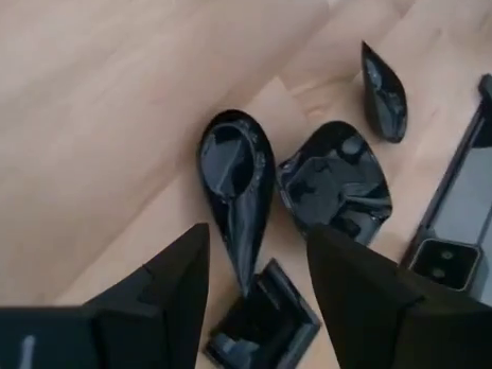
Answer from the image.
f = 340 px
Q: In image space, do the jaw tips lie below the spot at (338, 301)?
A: No.
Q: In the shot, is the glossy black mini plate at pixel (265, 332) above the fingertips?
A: No.
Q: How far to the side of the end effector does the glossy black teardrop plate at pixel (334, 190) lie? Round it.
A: Right by 5 centimeters.
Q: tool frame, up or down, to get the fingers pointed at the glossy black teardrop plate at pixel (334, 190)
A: For pointing at the glossy black teardrop plate at pixel (334, 190), the required vertical shift in the tool frame is down.
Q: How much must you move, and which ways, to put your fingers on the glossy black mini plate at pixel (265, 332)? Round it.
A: Right by 1 centimeter, down by 9 centimeters and forward by 6 centimeters.
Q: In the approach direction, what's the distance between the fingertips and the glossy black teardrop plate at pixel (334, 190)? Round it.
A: Approx. 10 centimeters.
